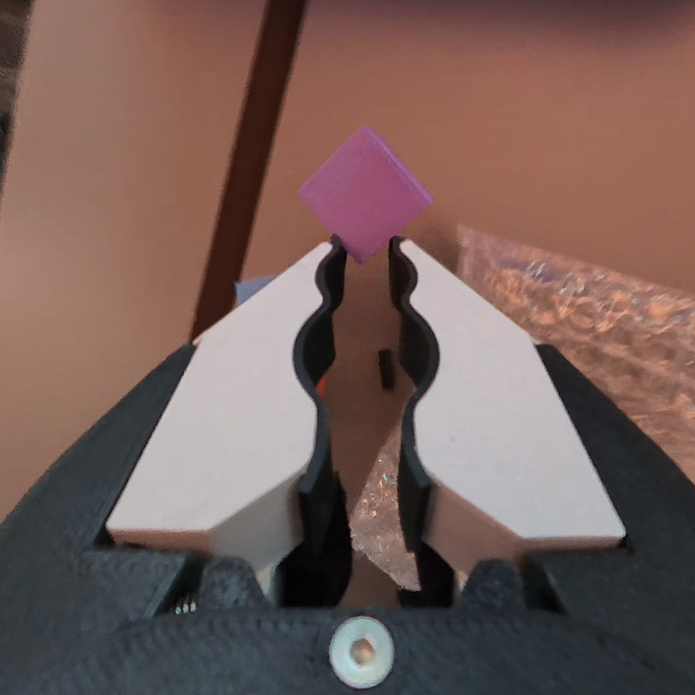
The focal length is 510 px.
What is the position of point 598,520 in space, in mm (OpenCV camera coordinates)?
(32, 21, 66)

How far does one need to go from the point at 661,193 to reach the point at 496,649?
0.513 ft

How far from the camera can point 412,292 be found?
10.9 cm

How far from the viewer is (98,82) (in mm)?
256

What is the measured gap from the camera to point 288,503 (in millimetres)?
71

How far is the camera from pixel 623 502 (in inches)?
2.68

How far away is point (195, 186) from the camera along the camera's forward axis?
0.236 meters

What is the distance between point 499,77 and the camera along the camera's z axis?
172 millimetres

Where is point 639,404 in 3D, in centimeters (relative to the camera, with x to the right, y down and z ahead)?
(8.5, 1.5, 14.8)

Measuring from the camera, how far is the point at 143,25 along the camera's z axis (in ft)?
0.788

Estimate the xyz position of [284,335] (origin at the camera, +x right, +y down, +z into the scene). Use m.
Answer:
(-0.012, -0.003, 0.098)

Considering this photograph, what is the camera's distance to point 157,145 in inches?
9.59

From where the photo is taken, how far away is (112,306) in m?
0.267
